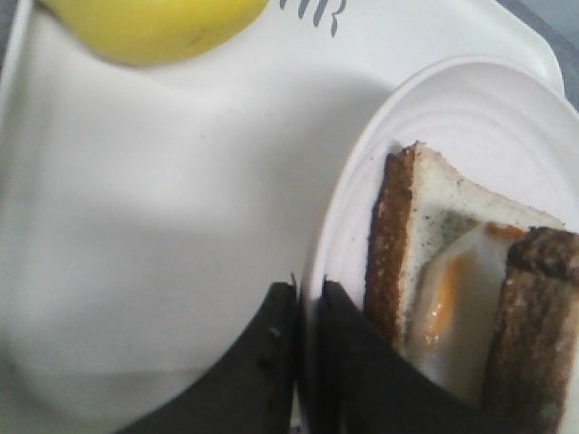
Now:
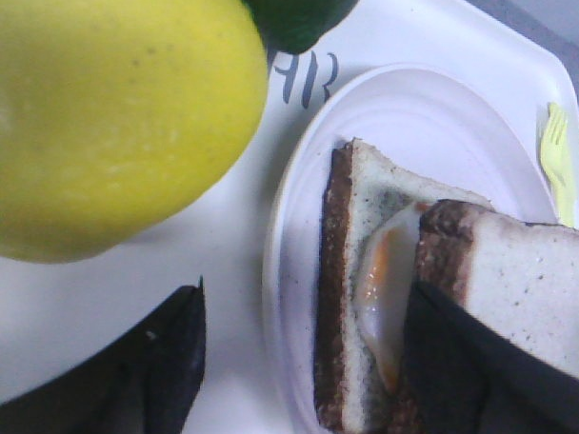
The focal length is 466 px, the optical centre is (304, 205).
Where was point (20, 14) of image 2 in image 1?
out of view
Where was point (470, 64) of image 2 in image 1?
[460, 33]
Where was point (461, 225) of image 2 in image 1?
moved
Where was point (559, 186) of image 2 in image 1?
hidden
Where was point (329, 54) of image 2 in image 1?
out of view
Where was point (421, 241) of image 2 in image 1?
moved
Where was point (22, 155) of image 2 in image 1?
out of view
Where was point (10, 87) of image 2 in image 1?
out of view
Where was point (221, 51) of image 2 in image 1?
out of view
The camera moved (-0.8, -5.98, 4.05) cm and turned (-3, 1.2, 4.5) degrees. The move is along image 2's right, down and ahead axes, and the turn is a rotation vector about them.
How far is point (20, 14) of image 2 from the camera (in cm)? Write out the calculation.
Match in image 1: out of view, so can't triangulate
Depth ~ 8.1 cm
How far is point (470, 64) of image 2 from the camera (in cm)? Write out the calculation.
Match in image 1: (460, 33)
Lens distortion: small
Without the rotation = (460, 33) rotated by (3, -1.2, -4.5) degrees = (437, -6)
Disparity in y = -6 - 64 = -70 px
Pixels from centre = -6 - 205 = -211 px
Depth = (focal length * move down - pixels from centre * move ahead) / disparity = (466 * (-5.98) - (-211) * 4.05) / (-70) = (-2786.68 - (-854.55)) / (-70) = -1932.13 / (-70) = 27.6 cm
